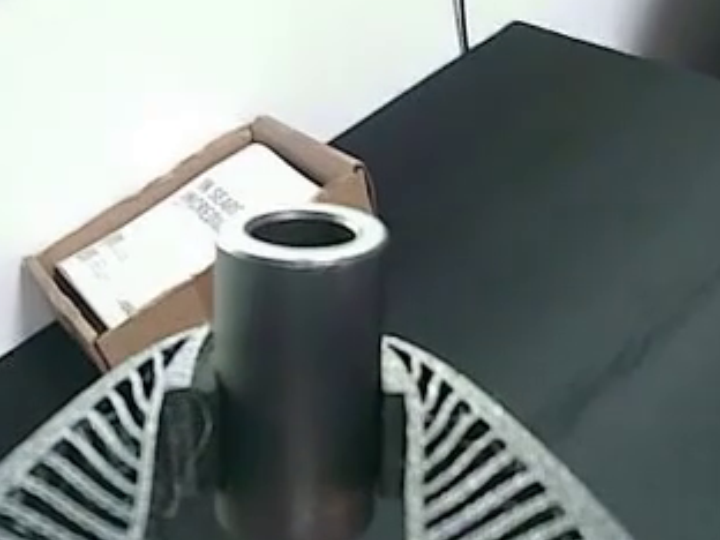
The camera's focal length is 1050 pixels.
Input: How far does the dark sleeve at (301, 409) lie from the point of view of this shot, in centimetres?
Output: 12.0 centimetres.
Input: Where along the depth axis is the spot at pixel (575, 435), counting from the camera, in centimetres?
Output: 50.9 centimetres.
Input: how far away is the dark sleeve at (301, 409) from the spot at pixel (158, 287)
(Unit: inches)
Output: 19.1 inches.
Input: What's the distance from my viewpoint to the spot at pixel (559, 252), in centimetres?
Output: 60.2 centimetres.
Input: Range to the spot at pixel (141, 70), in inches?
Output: 25.6 inches.
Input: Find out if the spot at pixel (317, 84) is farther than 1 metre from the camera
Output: No.
